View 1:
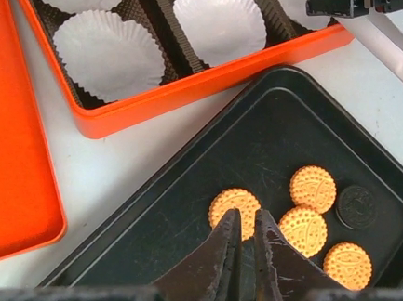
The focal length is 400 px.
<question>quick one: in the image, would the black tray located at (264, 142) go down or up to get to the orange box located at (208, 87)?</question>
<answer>up</answer>
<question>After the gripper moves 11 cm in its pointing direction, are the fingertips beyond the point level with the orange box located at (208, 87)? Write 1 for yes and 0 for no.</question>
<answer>0</answer>
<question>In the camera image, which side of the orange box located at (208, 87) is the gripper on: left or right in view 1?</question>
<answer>right</answer>
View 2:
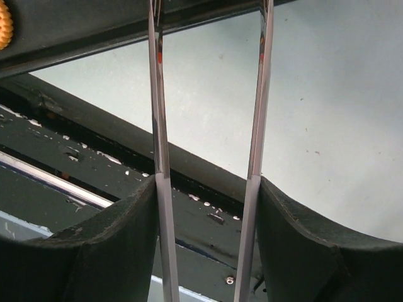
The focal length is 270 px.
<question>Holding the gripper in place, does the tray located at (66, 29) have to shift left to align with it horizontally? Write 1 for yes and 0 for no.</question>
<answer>0</answer>
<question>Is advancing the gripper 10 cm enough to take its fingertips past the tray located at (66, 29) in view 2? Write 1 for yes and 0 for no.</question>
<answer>0</answer>
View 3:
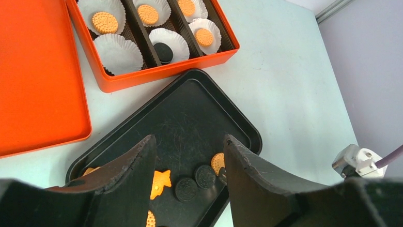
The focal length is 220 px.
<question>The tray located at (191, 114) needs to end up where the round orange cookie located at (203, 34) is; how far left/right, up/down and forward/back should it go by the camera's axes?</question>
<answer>right by 3.0 cm, up by 19.2 cm, forward by 7.2 cm</answer>
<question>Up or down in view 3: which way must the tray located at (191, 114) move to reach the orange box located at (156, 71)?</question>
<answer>up</answer>
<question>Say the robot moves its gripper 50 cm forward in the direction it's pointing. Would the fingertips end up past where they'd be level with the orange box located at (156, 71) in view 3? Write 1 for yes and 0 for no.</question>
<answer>1</answer>
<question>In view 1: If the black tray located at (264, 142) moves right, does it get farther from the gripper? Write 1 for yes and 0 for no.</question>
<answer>1</answer>
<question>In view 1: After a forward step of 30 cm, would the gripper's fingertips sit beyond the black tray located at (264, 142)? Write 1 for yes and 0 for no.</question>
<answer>1</answer>
